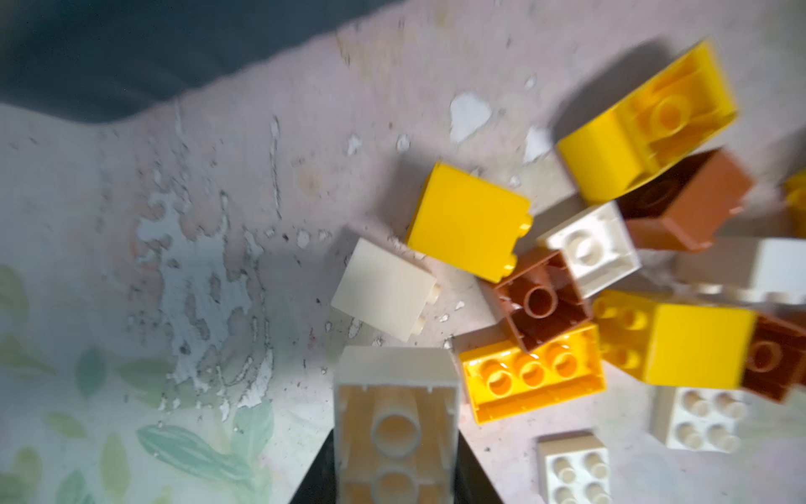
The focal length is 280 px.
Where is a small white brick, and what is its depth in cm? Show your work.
Location: (592, 238)
Edge pixels: (573, 217), (611, 283)
Apparent size = √((611 − 573)² + (283 − 217)²) = 76 px
Actual size ≈ 3.4 cm
Depth = focal length × actual size / apparent size = 280 × 3.4 / 76 = 12.5 cm
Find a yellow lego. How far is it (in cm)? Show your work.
Location: (471, 217)
Edge pixels: (419, 202), (514, 242)
Apparent size = √((514 − 419)² + (242 − 202)²) = 103 px
Actual size ≈ 3.7 cm
Depth = focal length × actual size / apparent size = 280 × 3.7 / 103 = 10.1 cm
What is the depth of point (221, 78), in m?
0.12
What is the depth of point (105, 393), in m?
0.15
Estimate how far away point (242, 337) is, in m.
0.14
